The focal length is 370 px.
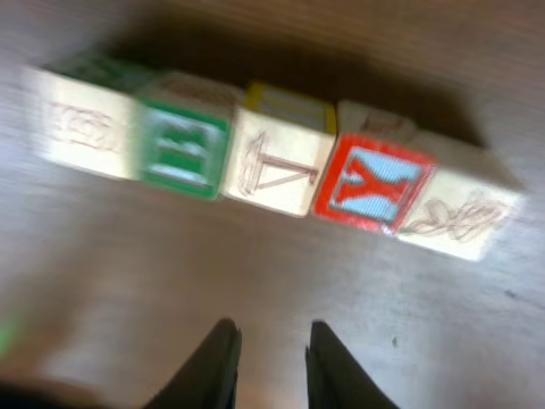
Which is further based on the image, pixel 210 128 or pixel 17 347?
pixel 17 347

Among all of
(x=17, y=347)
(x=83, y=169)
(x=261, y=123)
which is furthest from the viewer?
(x=17, y=347)

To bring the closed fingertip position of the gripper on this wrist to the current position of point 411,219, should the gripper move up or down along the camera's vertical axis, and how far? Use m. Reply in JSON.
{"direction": "up", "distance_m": 0.029}

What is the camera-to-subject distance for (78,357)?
24.5 cm

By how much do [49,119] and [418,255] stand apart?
157mm

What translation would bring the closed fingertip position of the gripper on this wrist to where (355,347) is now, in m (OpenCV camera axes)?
(0.048, 0.045, 0.112)

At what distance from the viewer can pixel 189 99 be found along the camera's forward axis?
4.66 inches

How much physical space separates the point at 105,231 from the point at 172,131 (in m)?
0.092

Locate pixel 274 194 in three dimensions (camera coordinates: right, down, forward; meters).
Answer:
(0.001, -0.003, 0.125)

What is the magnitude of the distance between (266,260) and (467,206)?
9.5 cm

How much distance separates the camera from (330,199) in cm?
12.2

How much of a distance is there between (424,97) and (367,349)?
0.141 metres

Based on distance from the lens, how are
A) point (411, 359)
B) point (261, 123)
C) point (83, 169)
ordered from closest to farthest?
point (261, 123) → point (83, 169) → point (411, 359)

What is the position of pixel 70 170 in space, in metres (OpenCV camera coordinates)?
(-0.091, -0.015, 0.166)

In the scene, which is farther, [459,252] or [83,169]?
[83,169]

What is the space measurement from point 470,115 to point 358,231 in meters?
0.064

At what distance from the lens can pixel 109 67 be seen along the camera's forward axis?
12.7 cm

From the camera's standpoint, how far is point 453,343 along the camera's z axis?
196 millimetres

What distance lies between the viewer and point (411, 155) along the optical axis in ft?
0.366

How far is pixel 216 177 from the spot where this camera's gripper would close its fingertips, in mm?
55

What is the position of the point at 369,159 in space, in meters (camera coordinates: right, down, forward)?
(0.030, -0.014, 0.113)

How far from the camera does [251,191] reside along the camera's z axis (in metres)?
0.125

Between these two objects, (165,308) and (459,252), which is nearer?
(459,252)

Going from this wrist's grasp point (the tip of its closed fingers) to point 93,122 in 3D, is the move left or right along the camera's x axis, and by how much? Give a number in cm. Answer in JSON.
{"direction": "left", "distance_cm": 5.7}

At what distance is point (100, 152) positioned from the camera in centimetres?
12.4

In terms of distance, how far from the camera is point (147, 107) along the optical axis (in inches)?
4.45

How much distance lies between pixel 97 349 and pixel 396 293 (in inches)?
7.51
